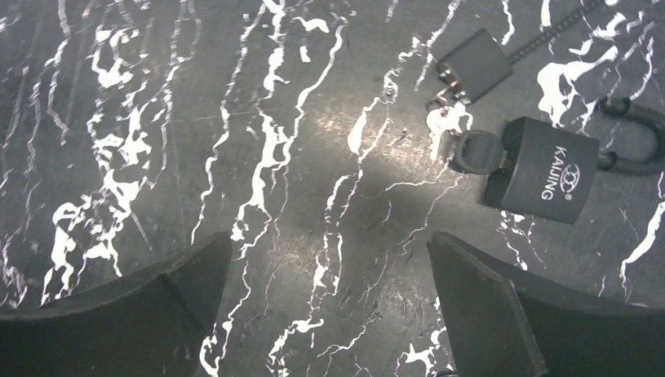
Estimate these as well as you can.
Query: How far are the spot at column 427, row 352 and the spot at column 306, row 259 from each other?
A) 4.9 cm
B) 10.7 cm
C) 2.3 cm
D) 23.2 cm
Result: B
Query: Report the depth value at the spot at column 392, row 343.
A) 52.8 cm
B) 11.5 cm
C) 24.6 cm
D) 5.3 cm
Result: C
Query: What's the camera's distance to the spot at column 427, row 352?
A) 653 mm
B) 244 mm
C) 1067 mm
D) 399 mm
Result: B
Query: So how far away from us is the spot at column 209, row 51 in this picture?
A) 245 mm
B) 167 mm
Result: A
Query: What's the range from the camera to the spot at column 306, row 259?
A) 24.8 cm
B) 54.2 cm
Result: A
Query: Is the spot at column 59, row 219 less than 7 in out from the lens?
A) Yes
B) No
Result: B
